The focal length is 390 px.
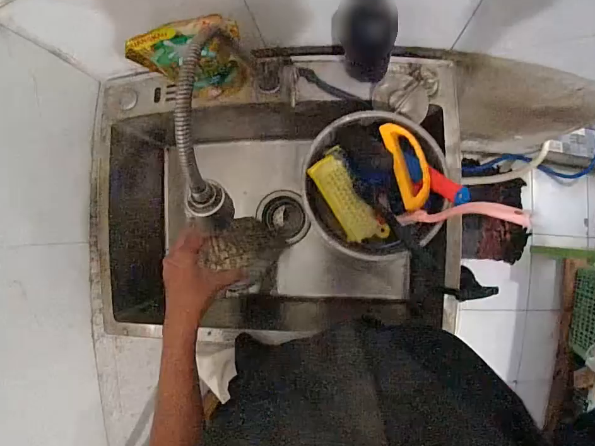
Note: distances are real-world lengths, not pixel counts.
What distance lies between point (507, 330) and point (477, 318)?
0.445 feet

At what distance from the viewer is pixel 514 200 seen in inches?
48.90

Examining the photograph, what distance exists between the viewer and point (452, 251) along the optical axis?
1.797 ft

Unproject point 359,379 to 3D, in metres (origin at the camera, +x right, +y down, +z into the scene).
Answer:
(0.068, 0.165, 0.388)

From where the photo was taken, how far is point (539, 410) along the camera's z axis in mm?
1160

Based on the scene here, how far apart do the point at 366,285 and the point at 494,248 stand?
2.408ft

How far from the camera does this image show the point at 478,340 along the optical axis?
4.253 feet

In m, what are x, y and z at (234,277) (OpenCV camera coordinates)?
(-0.087, 0.074, 0.527)

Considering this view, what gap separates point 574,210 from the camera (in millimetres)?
1219

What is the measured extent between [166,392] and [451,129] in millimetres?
543

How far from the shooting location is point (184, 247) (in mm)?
497

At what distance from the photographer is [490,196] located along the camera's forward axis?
1.239m

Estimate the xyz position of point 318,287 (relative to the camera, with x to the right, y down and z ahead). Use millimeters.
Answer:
(47, 142, 851)

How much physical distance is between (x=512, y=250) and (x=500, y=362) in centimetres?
42.7

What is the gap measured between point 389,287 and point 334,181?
0.365m

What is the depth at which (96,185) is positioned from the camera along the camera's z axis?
61.5 centimetres

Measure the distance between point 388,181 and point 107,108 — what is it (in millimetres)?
486

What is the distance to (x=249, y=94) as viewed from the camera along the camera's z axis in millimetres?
585
